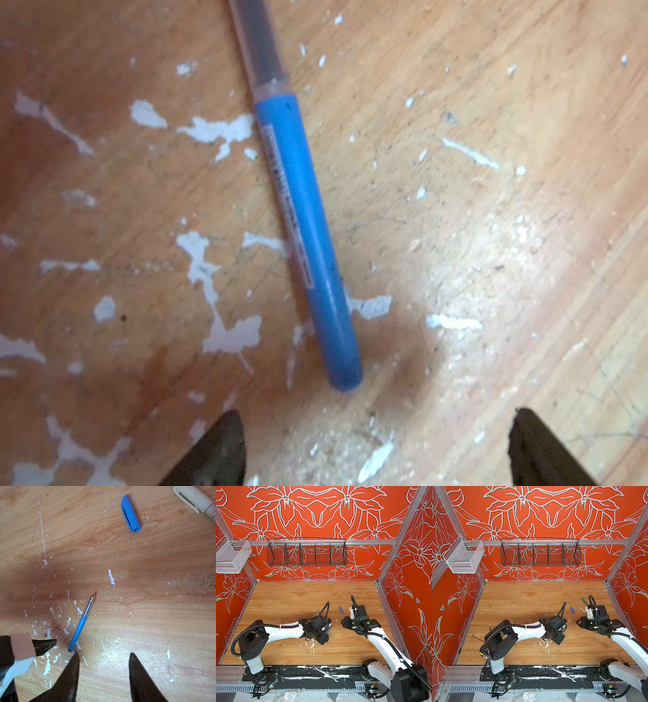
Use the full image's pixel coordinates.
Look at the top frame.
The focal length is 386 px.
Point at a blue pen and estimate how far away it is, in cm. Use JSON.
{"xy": [300, 201], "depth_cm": 10.5}
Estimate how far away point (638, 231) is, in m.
0.136
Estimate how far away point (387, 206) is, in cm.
12.0
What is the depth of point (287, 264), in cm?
11.5
